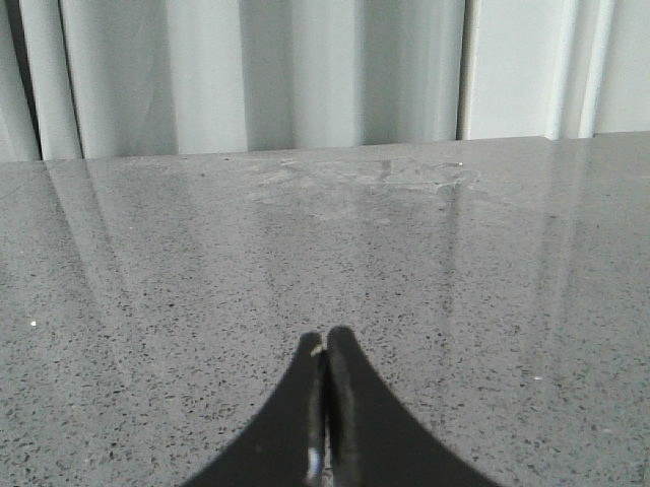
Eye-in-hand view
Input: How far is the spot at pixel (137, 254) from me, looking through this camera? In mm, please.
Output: 407 mm
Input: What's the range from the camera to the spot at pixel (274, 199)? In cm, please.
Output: 51.7 cm
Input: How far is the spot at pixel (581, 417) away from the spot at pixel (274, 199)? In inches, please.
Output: 14.2 in
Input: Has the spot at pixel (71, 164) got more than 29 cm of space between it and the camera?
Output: yes
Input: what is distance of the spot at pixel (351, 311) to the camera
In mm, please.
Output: 309 mm
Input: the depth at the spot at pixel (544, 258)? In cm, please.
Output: 36.6 cm
